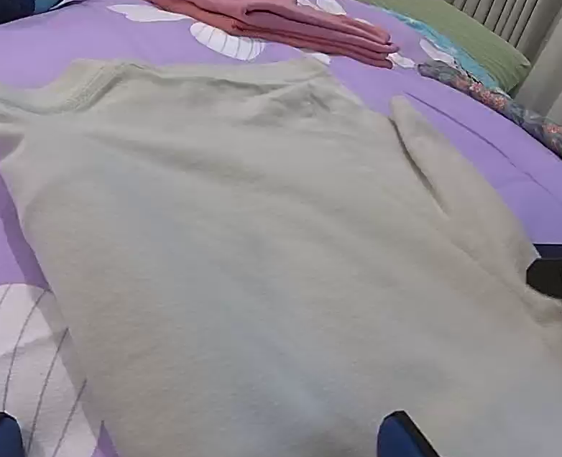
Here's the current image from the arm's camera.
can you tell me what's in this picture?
a pale beige long-sleeved top is spread out on a purple patterned bedspread, with a folded pink pile and some other fabric behind it.
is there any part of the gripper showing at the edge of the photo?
yes, there is
Tell me whether the pale green shirt at <265, 288> is closer to the camera than the folded pink cloth at <265, 16>. Answer yes or no.
Yes
distance from camera to pixel <412, 25>? Answer in a sentence.
Relative to the camera, pixel <412, 25> sits at a depth of 35.2 in.
between pixel <337, 43> and pixel <442, 255> which is further from camera
Answer in a sentence.
Of pixel <337, 43> and pixel <442, 255>, the camera is farther from pixel <337, 43>.
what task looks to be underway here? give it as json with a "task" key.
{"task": "folding clothes"}
